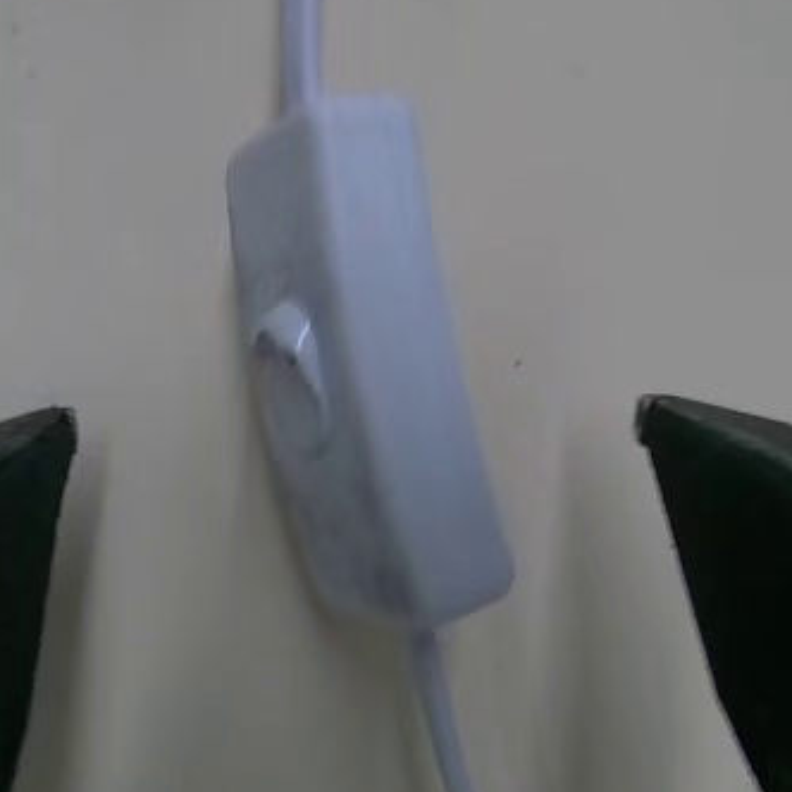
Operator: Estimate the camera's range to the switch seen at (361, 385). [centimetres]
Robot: Somewhere near 10 cm.
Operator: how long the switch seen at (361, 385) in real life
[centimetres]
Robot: I'd put the switch seen at (361, 385) at 6 cm.
